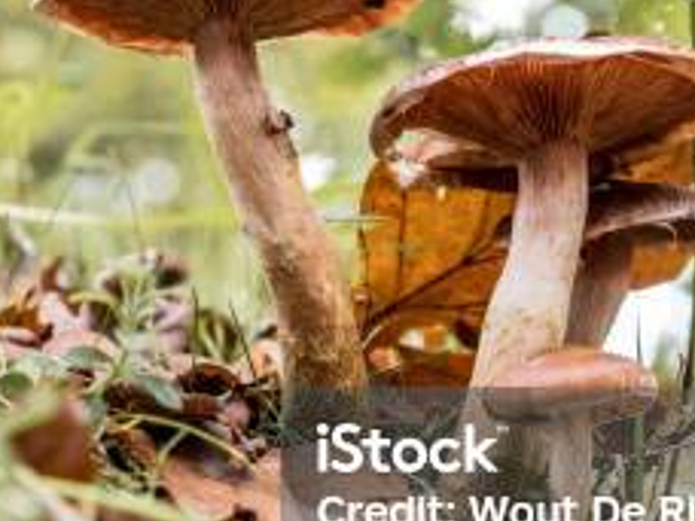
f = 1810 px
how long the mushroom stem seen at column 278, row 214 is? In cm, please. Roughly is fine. 8 cm or so.
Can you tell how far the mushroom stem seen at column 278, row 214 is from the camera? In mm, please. 368 mm from the camera.
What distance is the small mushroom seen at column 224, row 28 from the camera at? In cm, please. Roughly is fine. I'd estimate 39 cm.
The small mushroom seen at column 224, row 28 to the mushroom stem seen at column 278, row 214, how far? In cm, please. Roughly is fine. Looks like 5 cm.
